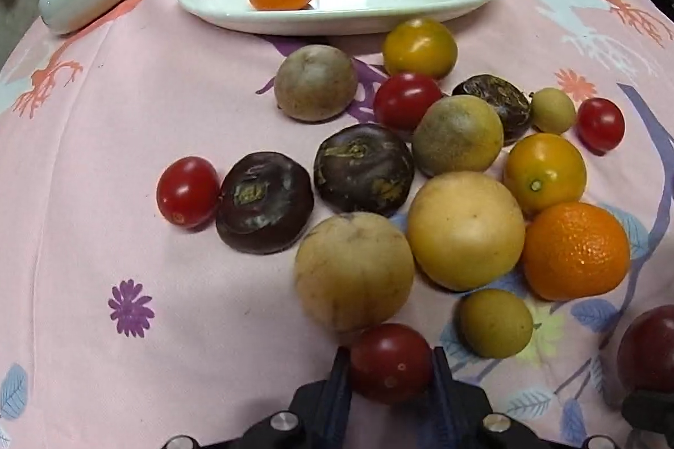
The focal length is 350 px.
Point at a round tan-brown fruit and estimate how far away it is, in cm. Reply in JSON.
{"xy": [352, 264], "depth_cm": 10.7}
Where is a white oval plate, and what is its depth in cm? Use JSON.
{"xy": [342, 3], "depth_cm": 19.0}
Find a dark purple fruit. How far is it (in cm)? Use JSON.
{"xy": [267, 192], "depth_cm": 12.6}
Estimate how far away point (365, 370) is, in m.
0.107
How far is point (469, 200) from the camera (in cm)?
11.8
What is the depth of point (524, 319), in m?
0.118
